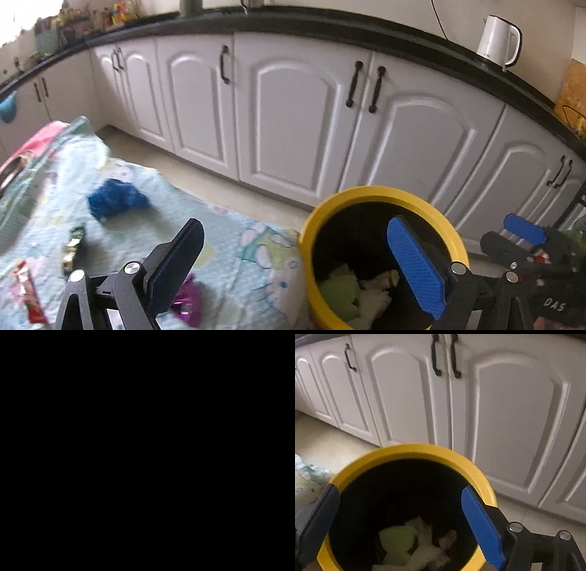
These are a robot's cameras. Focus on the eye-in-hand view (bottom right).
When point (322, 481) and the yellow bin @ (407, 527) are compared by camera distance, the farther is the yellow bin @ (407, 527).
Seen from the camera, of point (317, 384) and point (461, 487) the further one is point (317, 384).
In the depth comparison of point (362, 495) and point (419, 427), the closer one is point (362, 495).
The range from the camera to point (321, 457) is 42 inches.
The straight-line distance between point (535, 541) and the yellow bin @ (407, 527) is 14 inches.
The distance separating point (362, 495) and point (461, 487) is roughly 7 inches.
